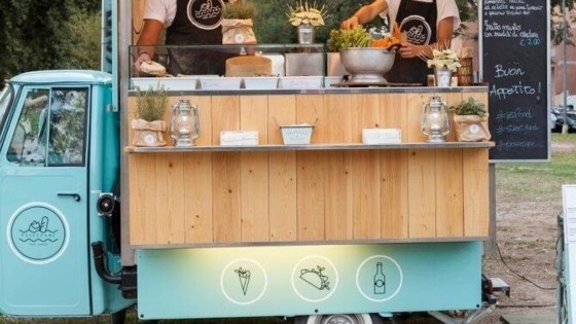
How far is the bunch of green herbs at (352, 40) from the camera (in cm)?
625.4
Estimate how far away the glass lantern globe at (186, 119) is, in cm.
567.2
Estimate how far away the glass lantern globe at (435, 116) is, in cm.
575.0
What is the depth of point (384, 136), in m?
5.723
